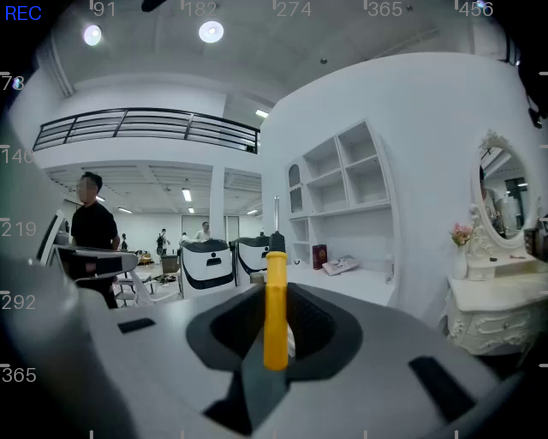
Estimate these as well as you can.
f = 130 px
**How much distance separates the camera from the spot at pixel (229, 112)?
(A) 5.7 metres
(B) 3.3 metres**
B

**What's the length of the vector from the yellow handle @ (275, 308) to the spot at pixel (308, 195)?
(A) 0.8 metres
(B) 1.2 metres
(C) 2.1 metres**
B

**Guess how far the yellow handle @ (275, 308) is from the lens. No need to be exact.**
0.1 metres

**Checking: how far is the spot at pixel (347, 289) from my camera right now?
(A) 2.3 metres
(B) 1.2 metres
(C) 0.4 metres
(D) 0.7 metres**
D

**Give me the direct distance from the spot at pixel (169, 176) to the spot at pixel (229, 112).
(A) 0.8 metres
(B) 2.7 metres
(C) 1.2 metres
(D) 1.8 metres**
B

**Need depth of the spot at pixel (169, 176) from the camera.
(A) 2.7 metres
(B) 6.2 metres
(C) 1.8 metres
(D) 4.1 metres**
A

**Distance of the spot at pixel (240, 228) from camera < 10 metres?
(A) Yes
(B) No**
A

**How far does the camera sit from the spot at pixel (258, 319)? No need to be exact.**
0.1 metres

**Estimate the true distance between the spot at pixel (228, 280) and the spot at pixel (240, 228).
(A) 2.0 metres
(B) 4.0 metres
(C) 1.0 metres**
B

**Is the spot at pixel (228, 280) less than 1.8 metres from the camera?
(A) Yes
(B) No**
A

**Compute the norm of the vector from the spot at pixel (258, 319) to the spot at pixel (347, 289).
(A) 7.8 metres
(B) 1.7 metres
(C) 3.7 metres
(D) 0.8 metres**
D

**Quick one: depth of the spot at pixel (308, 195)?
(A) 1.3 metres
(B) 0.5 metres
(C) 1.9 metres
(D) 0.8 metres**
A

